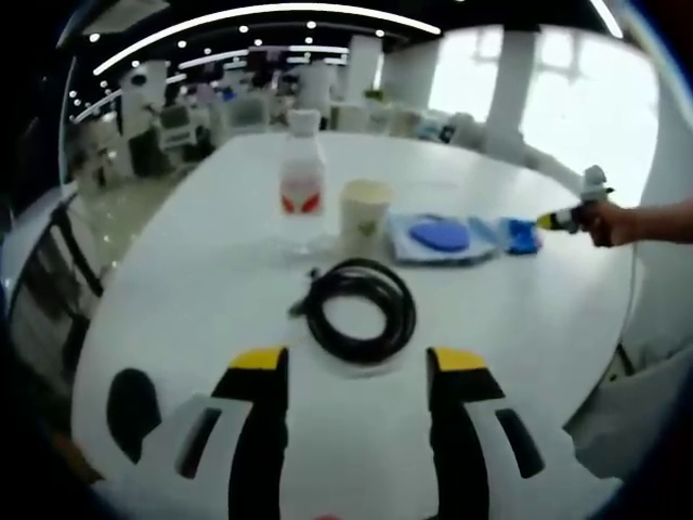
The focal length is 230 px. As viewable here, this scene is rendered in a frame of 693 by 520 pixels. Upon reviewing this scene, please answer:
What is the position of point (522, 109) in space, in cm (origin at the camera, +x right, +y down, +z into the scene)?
(199.5, -171.9, 177.8)

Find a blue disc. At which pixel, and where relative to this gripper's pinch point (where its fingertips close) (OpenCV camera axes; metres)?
(439, 235), offset (0.135, -0.080, 0.221)

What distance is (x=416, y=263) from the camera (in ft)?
1.004

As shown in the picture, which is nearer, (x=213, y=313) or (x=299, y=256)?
(x=213, y=313)

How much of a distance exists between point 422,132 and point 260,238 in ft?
9.701

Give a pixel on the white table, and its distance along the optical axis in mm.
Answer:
(195, 282), 232 mm

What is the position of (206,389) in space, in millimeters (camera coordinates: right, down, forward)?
(-130, 118, 144)

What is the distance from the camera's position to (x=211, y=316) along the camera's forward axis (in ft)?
0.663

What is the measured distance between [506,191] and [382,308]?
70.7 centimetres

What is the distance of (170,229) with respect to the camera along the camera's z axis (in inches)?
11.86

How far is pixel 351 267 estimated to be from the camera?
266 mm

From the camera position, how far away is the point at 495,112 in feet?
7.089

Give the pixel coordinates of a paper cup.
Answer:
(365, 217)

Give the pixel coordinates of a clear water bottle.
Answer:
(301,182)

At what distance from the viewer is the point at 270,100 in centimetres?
175.7

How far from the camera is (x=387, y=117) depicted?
2.599m

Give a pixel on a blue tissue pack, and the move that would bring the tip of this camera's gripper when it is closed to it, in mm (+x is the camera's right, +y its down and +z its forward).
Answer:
(522,235), offset (348, -89, 259)

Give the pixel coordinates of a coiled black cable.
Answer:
[361, 310]

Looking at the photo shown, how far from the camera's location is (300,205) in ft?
0.804

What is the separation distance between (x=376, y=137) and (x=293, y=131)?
34.19 inches

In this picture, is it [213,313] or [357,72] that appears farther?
[357,72]

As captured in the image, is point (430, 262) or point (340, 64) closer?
point (430, 262)
